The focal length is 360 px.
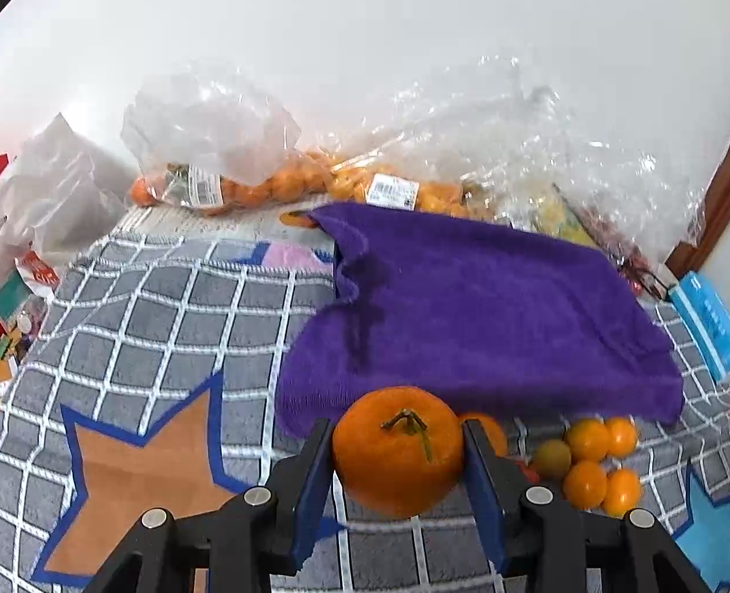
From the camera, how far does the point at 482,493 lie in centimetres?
7.5

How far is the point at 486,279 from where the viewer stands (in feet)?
1.117

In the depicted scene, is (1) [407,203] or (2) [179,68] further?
(1) [407,203]

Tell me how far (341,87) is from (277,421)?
0.394 m

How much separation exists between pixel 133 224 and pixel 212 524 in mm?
378

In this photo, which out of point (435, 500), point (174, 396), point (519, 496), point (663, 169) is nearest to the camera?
point (519, 496)

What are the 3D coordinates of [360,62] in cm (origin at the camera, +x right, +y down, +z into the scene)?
(-1.2, -29.3, 37.4)

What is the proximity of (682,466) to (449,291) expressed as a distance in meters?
0.283

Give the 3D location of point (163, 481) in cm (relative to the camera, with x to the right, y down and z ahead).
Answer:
(-11.8, 10.0, 15.8)

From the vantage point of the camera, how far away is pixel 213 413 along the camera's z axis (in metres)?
0.193

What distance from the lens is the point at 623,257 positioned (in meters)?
0.389

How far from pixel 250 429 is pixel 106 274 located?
0.723 feet

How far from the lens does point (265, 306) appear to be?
0.894 ft

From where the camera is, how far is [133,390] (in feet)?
0.652

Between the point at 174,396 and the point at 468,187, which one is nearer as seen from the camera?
the point at 174,396

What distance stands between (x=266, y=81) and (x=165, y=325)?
12.85 inches

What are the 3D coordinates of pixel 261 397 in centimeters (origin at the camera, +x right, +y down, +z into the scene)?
(-6.4, 6.0, 20.4)

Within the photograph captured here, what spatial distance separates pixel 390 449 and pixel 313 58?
44.4 cm

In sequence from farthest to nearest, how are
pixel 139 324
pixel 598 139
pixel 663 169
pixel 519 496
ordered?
pixel 598 139 > pixel 663 169 > pixel 139 324 > pixel 519 496

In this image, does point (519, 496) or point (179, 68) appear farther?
point (179, 68)

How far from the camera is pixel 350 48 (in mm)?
362

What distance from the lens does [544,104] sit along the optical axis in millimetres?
397

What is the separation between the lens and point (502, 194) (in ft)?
1.322
